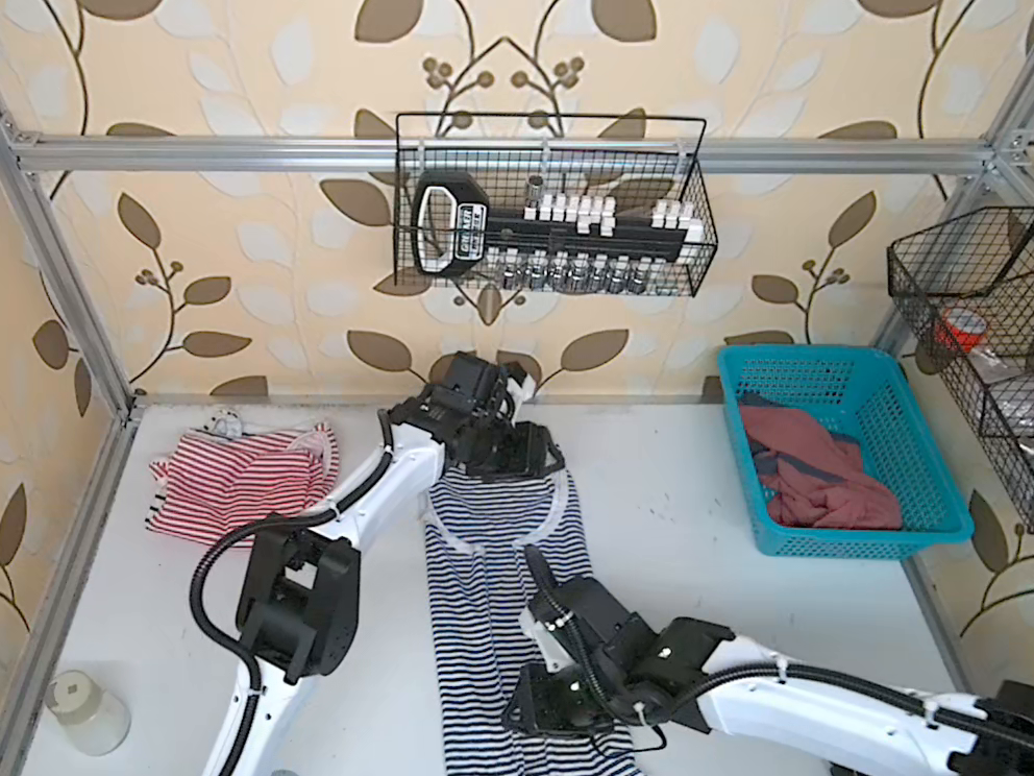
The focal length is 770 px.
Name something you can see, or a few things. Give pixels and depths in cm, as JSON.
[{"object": "teal plastic laundry basket", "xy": [843, 458], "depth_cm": 113.3}, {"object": "pink red garment", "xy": [799, 496], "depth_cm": 105.8}]
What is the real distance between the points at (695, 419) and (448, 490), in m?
0.419
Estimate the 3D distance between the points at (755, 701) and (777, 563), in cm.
53.3
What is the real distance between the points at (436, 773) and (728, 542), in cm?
51.2
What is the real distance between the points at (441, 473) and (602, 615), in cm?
22.9
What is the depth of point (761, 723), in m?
0.551
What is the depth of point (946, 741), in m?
0.465
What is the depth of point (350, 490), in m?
0.699
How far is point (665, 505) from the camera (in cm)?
110.3
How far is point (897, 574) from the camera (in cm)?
103.3
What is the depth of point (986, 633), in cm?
98.8
